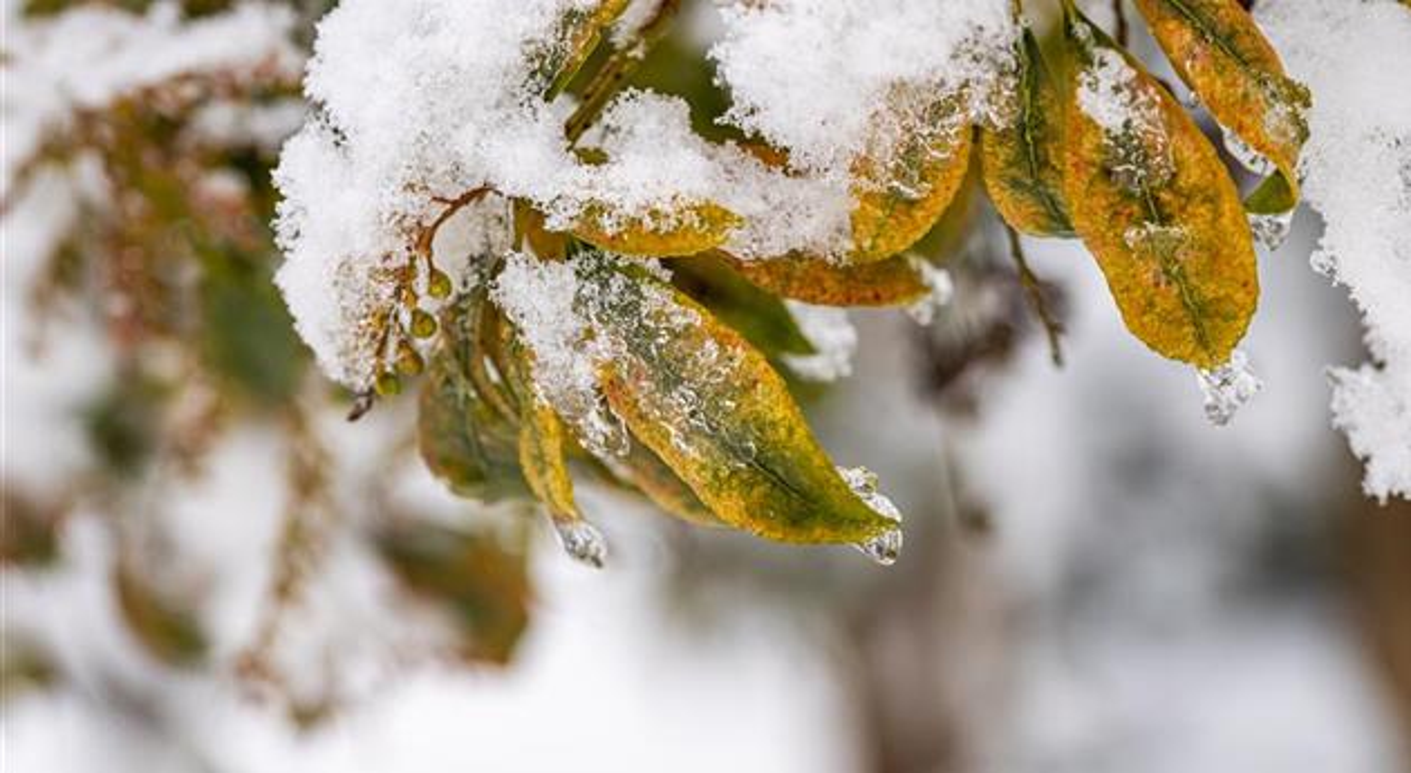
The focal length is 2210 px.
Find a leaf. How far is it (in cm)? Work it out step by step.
Pixel: (1154, 207)
Endpoints: (1073, 14), (1221, 364)
Size in pixels = √((1221 - 1073)² + (364 - 14)²) = 380 px
Real size ≈ 4.3 cm
Depth = focal length · real size / size in pixels = 2210 · 4.3 / 380 = 25.0 cm
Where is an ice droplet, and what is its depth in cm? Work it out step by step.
Pixel: (879, 505)
Endpoints: (858, 467), (892, 563)
Size in pixels = √((892 - 858)² + (563 - 467)²) = 102 px
Real size ≈ 1.2 cm
Depth = focal length · real size / size in pixels = 2210 · 1.2 / 102 = 26.0 cm
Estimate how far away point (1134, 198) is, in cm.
25.2
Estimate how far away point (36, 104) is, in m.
0.367
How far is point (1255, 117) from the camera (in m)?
0.248
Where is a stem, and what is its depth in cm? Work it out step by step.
Pixel: (1038, 299)
Endpoints: (1006, 227), (1062, 366)
Size in pixels = √((1062 - 1006)² + (366 - 227)²) = 150 px
Real size ≈ 2.0 cm
Depth = focal length · real size / size in pixels = 2210 · 2.0 / 150 = 29.5 cm
